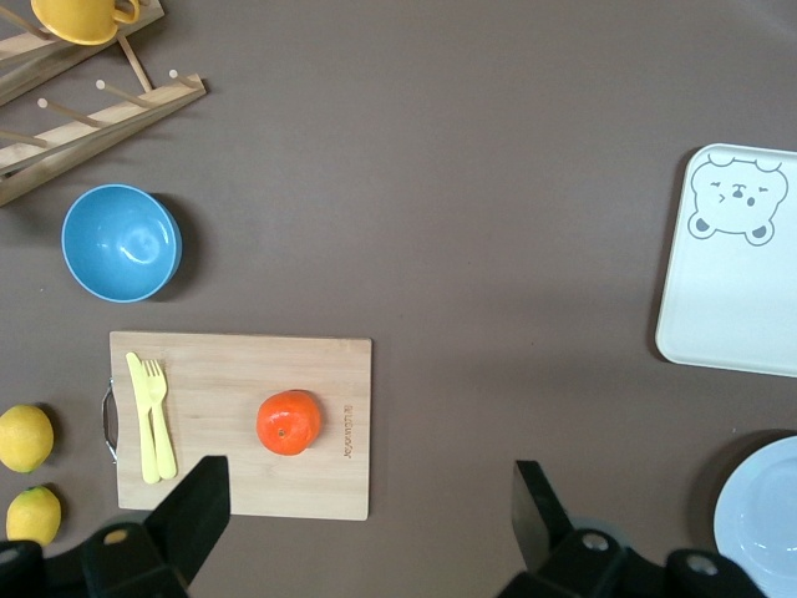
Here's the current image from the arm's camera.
**Estimate the distance between the fingertips and the orange at (x=289, y=416). Tell me briefly.**
The orange at (x=289, y=416) lies roughly 41.2cm from the fingertips.

